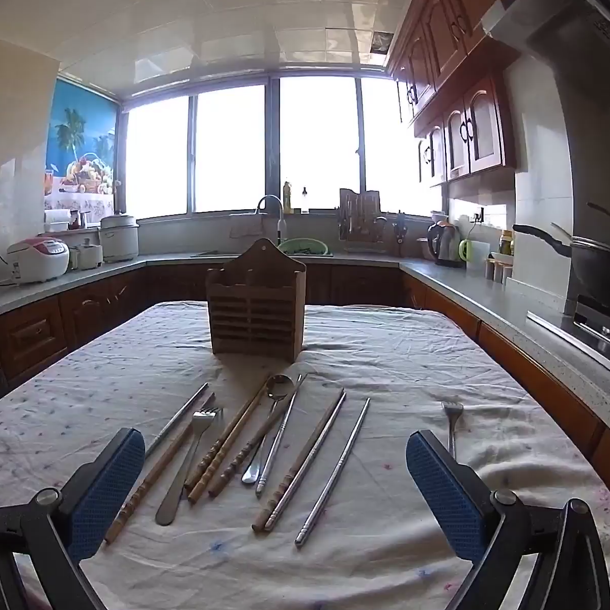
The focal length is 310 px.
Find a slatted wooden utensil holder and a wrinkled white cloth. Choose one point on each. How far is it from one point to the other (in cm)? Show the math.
Slatted wooden utensil holder: pixel (257, 294), depth ≈ 46.4 cm
Wrinkled white cloth: pixel (376, 572), depth ≈ 15.3 cm
Difference in the image plane ≈ 23.5 cm
Depth difference = 46.4 - 15.3 = 31.1 cm
Straight-line distance = sqrt(difference in the image plane^2 + depth difference^2) = sqrt(23.5^2 + 31.1^2) = 39.0 cm
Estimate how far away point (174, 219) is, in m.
2.190
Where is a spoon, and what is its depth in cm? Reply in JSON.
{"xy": [280, 386], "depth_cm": 38.5}
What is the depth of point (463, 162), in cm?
110.5
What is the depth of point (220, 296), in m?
0.482
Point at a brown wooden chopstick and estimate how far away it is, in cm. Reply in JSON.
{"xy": [266, 512], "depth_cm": 21.0}
